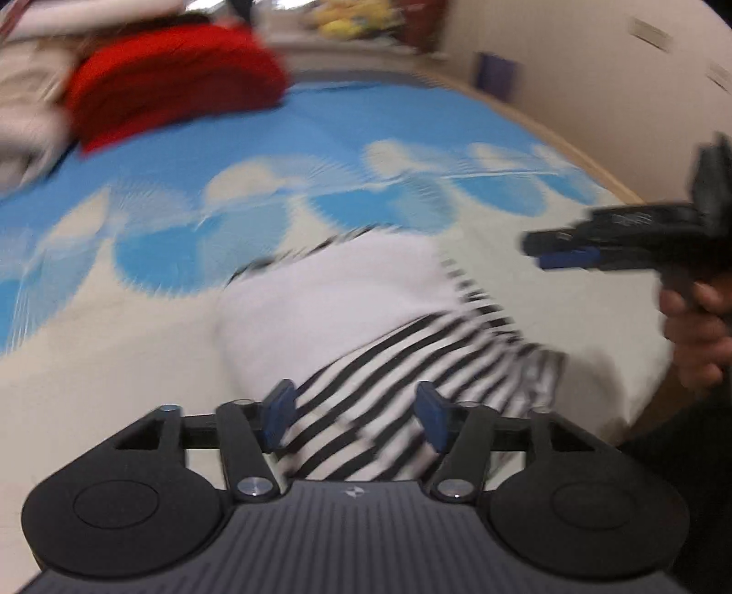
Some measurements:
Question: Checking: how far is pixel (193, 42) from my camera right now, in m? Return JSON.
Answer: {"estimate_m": 0.533}

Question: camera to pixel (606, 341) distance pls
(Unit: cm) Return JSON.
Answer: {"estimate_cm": 38.9}

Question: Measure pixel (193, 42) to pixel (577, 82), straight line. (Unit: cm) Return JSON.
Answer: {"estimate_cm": 148.4}

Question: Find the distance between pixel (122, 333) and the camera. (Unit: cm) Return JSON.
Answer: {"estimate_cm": 30.1}

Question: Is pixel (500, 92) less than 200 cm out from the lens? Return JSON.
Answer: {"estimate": true}

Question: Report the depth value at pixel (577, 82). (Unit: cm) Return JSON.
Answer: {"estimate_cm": 103.2}

